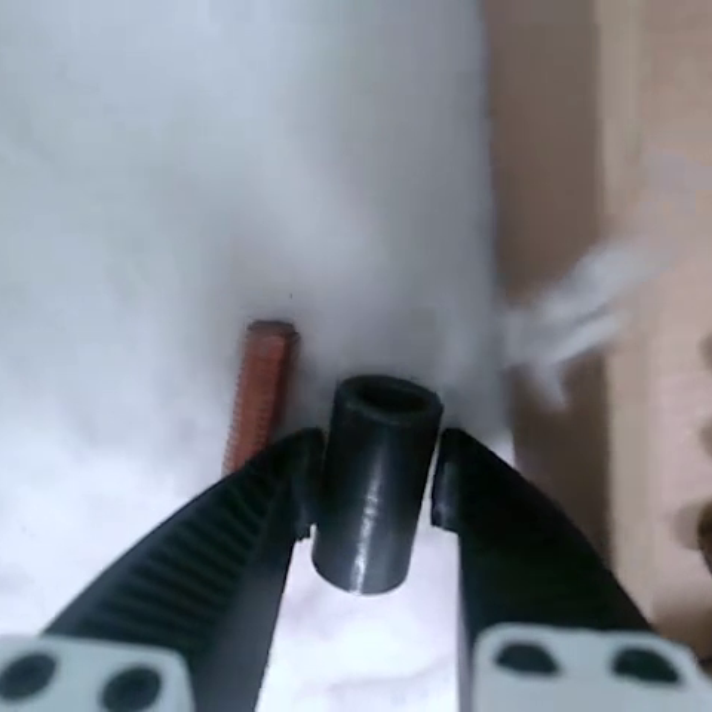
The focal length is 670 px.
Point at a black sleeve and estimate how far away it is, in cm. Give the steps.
Position in the image: (377, 497)
Opposite edges: (353, 593), (393, 377)
Span in the image = sqrt((393 - 353)**2 + (593 - 377)**2) = 220 px
Actual span ~ 4.0 cm
Distance = focal length * actual span / span in the image = 670 * 4.0 / 220 = 12.2 cm
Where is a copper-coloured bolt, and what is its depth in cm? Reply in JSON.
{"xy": [263, 389], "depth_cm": 11.5}
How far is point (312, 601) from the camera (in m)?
0.137
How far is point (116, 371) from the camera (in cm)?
11.5
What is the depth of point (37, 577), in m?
0.129
